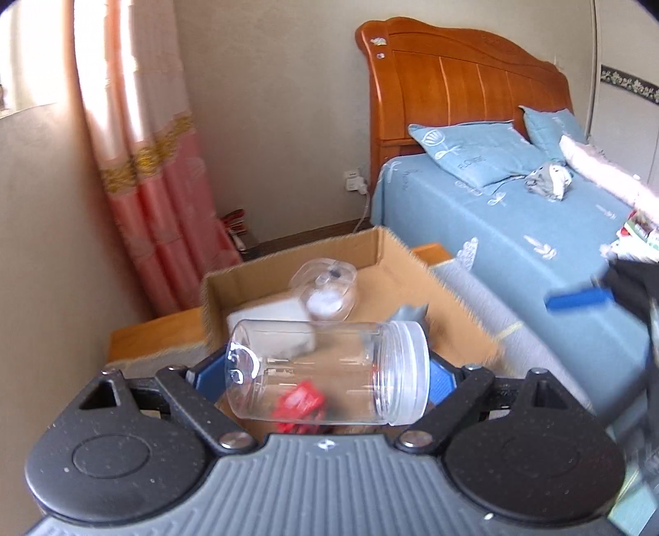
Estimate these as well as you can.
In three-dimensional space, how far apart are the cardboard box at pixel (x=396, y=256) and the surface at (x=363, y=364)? about 296 millimetres
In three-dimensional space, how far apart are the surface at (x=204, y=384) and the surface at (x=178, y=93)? about 886 millimetres
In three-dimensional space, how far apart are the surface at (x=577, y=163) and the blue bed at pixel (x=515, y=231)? about 1014 millimetres
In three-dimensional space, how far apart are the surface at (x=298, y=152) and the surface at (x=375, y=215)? about 425 millimetres
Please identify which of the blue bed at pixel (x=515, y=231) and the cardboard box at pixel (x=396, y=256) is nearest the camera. the cardboard box
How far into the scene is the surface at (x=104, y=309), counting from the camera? about 414 millimetres
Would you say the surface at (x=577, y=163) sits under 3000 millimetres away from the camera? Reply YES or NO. YES
